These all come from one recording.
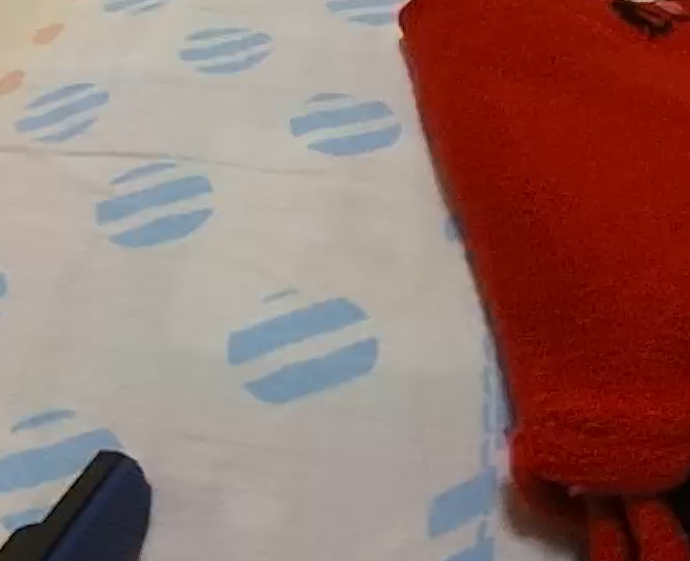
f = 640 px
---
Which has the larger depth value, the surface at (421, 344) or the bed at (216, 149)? Measured from the camera, the farther of the surface at (421, 344) and the bed at (216, 149) is the bed at (216, 149).
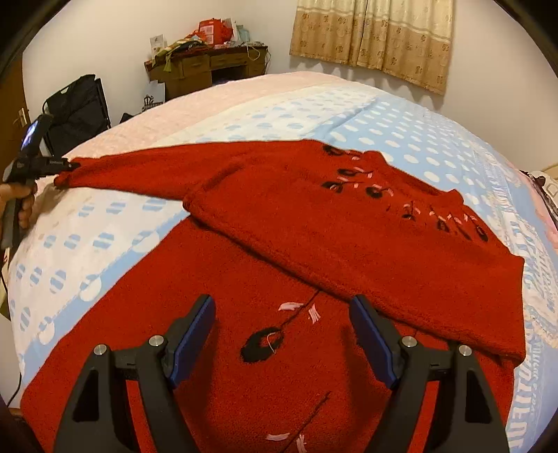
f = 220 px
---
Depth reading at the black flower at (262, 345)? The range from the camera to the black flower at (262, 345) is 11.5 cm.
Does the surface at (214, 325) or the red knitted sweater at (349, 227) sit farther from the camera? Of the two, the surface at (214, 325) and the red knitted sweater at (349, 227), the farther is the red knitted sweater at (349, 227).
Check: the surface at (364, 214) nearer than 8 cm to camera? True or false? False
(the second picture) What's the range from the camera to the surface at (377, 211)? The estimated depth of the surface at (377, 211) from the camera is 20.2 cm.
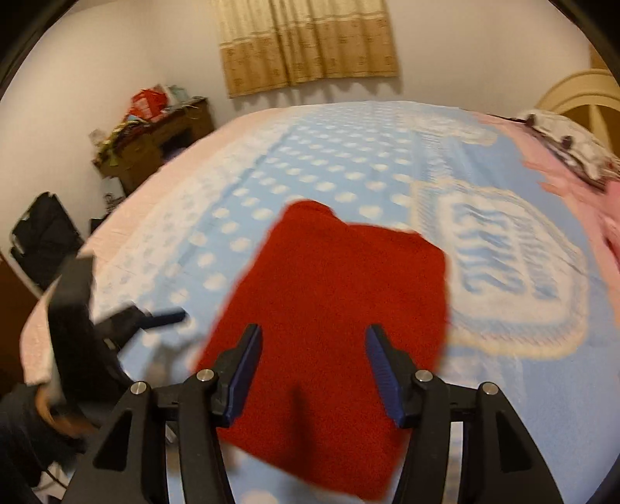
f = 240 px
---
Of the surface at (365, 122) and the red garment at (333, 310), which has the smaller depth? Measured from the camera, the closer of the surface at (365, 122) and the red garment at (333, 310) is the red garment at (333, 310).
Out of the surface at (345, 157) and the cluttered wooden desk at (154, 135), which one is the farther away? Given the surface at (345, 157) and the cluttered wooden desk at (154, 135), the farther one from the lens is the cluttered wooden desk at (154, 135).
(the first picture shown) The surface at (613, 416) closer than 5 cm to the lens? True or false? False
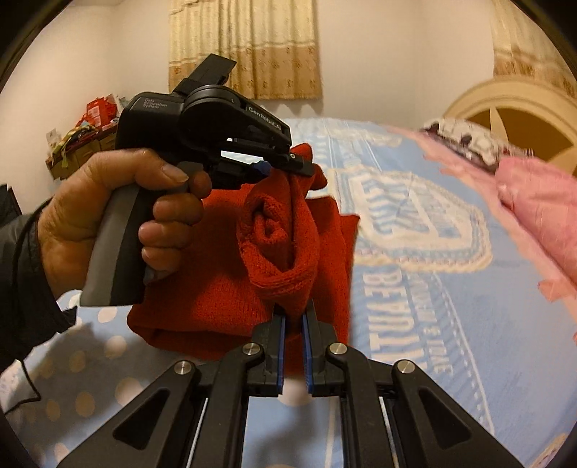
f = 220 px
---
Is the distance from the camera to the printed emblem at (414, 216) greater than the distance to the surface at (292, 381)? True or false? True
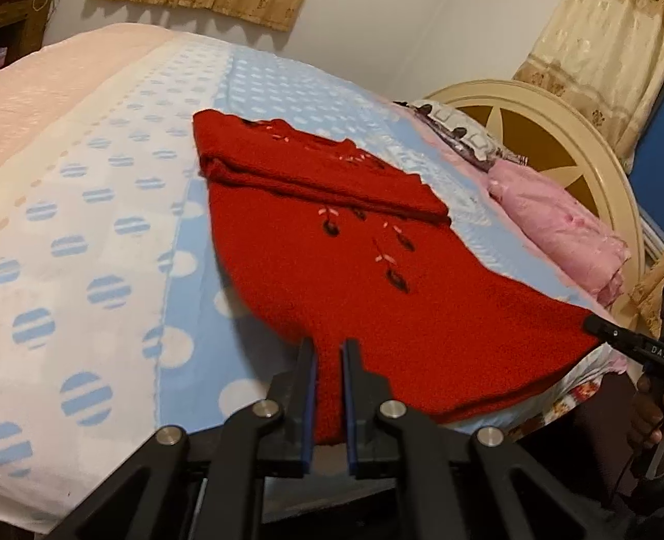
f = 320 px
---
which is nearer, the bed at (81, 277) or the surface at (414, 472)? The bed at (81, 277) and the surface at (414, 472) differ in depth, and the closer of them is the surface at (414, 472).
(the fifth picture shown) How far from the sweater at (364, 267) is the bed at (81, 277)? The actual distance between the bed at (81, 277) and the sweater at (364, 267) is close to 23.5 cm.
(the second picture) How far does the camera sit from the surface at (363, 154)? Looking through the camera, the surface at (363, 154) is about 28.6 cm away.
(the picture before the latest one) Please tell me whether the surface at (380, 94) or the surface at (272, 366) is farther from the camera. For the surface at (380, 94) versus the surface at (272, 366), the deeper object is the surface at (380, 94).
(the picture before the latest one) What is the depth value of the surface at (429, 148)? Measured from the camera, the surface at (429, 148) is 69.0 cm away.
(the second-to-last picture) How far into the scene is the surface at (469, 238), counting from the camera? Seen from the camera, the surface at (469, 238) lies at a depth of 27.2 cm.
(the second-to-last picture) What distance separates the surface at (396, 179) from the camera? The camera sees the surface at (396, 179) at a depth of 42.3 cm.
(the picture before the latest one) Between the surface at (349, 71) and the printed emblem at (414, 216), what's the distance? The actual distance between the surface at (349, 71) and the printed emblem at (414, 216) is close to 195.5 cm.
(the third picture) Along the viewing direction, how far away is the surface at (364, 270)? From where the picture was taken, the surface at (364, 270) is about 21.9 cm away.
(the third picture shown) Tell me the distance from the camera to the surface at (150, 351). The distance between the lens and the surface at (150, 351) is 23.2 cm.
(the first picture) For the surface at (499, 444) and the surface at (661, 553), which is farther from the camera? Of the surface at (499, 444) and the surface at (661, 553), the one sitting further away is the surface at (499, 444).
